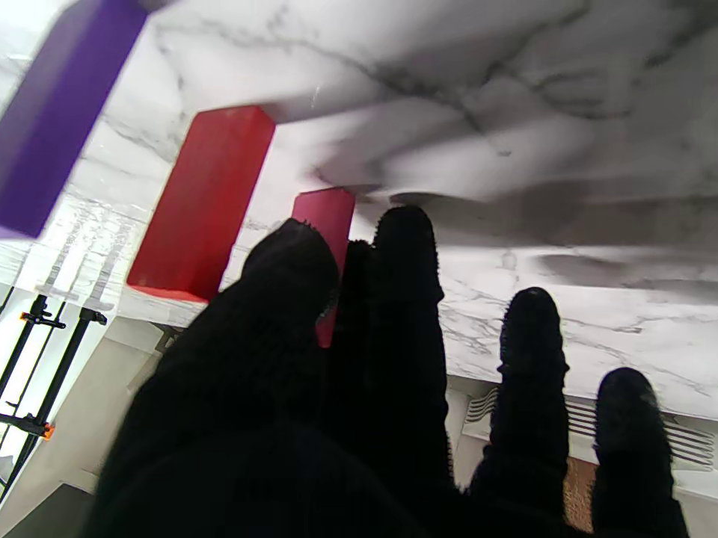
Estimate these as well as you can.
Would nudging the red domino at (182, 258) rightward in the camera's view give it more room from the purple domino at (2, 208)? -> Yes.
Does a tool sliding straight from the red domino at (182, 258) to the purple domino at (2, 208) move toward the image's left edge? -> Yes.
